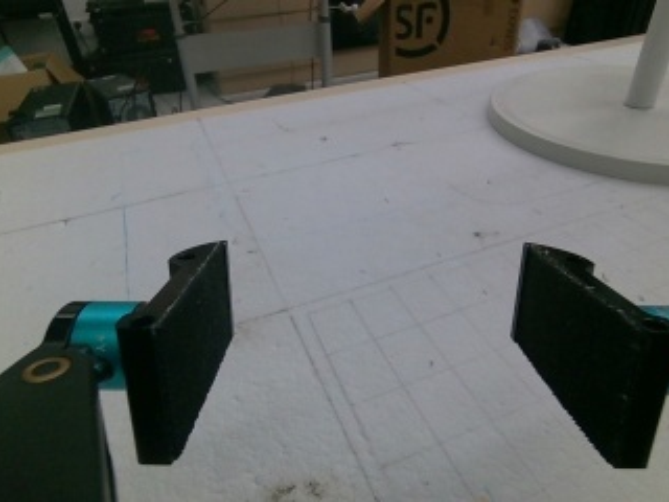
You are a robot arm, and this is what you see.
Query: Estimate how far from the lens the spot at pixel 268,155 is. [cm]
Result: 32.2 cm.
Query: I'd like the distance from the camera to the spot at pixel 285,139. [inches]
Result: 13.5 in.
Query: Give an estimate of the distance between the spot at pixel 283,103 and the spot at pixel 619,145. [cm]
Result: 26.7 cm.
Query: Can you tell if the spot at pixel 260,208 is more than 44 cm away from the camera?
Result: No.
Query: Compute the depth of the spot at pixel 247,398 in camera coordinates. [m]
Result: 0.159 m.
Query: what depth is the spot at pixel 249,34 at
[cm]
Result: 171.9 cm.
